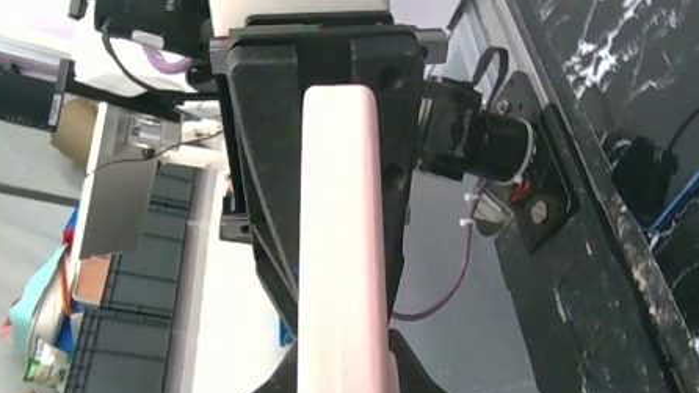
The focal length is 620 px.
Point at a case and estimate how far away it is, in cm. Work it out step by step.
Position in the image: (339, 329)
Opposite edges: (298, 315), (386, 315)
Apparent size = 386 − 298 = 88 px
Actual size ≈ 1.2 cm
Depth = focal length × actual size ÷ apparent size = 620 × 1.2 ÷ 88 = 8.5 cm
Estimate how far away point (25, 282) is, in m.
2.697
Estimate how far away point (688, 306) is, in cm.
38.6
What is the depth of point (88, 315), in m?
2.361
